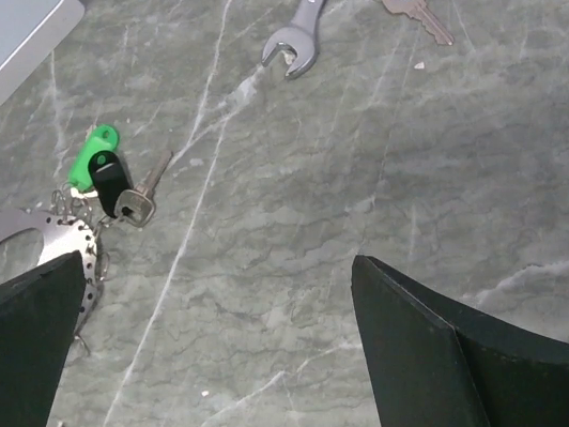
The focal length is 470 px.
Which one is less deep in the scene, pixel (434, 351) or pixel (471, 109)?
Pixel (434, 351).

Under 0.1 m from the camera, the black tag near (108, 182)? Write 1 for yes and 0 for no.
0

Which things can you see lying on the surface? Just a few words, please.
Keys, key tags, a wrench, a metal holder with rings, and part of a pale object.

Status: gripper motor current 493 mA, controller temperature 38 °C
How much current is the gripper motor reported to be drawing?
The gripper motor is reported to be drawing 493 mA.

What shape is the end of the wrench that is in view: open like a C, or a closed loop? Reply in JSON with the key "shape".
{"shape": "open like a C"}

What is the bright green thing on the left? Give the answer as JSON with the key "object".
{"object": "key tag"}

